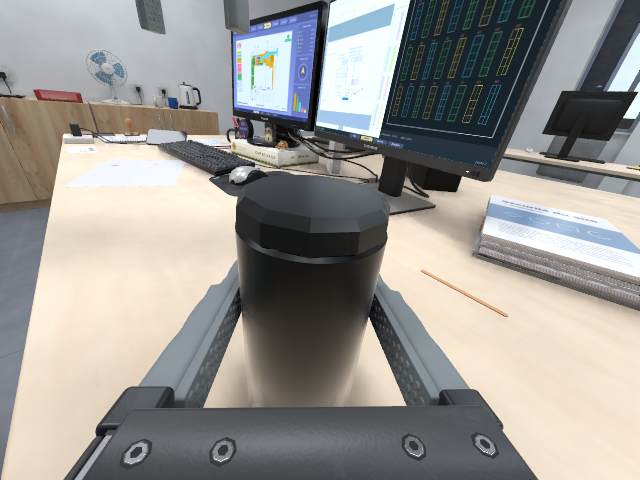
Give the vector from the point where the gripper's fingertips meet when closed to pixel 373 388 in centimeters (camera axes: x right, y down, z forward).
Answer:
(5.2, 9.7, 3.0)

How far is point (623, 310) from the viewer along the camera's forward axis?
12.42 inches

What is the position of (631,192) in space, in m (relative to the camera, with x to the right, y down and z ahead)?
(3.251, -0.496, 2.566)

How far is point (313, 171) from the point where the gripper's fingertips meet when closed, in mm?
736

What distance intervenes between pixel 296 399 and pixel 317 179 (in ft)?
0.368

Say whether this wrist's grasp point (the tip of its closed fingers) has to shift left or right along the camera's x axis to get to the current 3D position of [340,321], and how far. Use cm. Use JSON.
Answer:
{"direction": "right", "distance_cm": 1.8}

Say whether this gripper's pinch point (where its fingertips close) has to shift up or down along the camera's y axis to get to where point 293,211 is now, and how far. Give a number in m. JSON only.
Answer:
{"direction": "up", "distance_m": 0.031}

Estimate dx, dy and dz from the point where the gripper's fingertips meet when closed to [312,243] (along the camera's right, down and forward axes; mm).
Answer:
(7, -20, -84)

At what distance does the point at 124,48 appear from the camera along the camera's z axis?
2277mm

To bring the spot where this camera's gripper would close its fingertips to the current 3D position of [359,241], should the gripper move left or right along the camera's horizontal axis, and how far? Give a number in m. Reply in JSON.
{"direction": "right", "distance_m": 0.023}

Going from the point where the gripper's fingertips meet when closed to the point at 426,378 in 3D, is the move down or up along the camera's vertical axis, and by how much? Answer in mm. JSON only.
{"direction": "down", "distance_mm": 23}

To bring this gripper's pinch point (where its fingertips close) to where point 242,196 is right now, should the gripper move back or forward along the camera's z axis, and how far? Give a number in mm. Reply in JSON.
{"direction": "back", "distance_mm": 69}

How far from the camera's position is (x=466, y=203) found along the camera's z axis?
0.676 m

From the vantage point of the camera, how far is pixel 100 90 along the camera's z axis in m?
2.287

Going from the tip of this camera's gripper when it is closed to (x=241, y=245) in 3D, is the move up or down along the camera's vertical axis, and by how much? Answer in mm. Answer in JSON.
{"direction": "up", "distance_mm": 19}

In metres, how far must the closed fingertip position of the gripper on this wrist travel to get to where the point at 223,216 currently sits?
0.347

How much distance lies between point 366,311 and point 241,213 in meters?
0.071

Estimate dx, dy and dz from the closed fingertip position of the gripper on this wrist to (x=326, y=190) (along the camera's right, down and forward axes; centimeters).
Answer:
(1.2, -4.4, -5.5)

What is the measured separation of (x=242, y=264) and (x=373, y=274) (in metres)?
0.055

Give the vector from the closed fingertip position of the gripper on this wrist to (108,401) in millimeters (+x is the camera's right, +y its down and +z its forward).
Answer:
(-139, 92, 6)
